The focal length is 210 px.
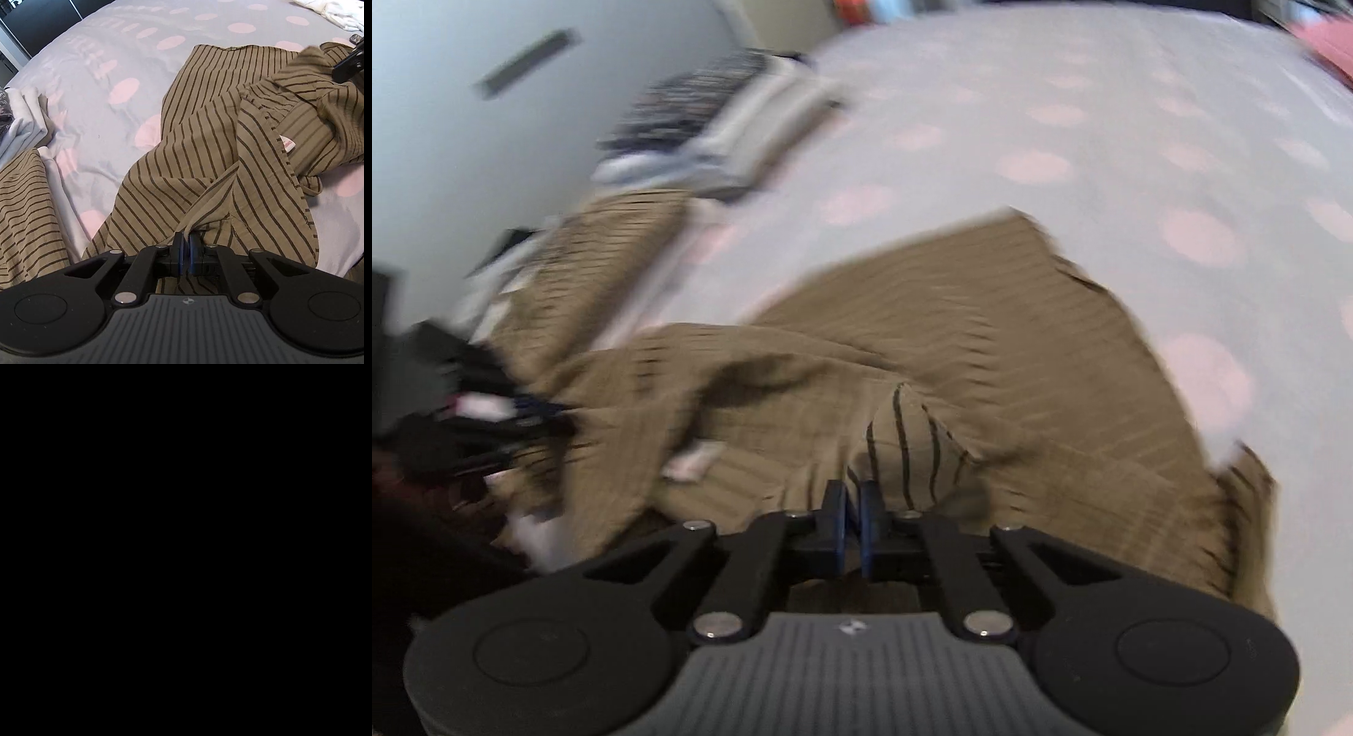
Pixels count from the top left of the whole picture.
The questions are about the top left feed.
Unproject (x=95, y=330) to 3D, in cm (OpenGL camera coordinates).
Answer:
(-2.4, -4.0, -4.2)

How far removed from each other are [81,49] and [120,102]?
1.381 ft

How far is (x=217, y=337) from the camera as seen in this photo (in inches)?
1.64

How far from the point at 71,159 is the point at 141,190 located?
6.93 inches

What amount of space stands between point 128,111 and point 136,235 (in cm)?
20.1

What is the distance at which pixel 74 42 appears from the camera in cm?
58.5

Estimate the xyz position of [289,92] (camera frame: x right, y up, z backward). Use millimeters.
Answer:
(121, 104, -198)

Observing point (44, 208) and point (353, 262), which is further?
point (44, 208)

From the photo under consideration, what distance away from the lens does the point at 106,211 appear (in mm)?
243

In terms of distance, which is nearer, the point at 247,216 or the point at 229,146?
the point at 247,216

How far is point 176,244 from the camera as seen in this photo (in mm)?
113

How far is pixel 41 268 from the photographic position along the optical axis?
0.16 m

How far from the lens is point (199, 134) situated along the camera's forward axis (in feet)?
0.68

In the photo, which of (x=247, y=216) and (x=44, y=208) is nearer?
(x=247, y=216)

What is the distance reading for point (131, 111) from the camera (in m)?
0.31

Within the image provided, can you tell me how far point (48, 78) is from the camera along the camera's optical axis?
0.49 metres

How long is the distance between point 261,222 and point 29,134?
38.5 centimetres
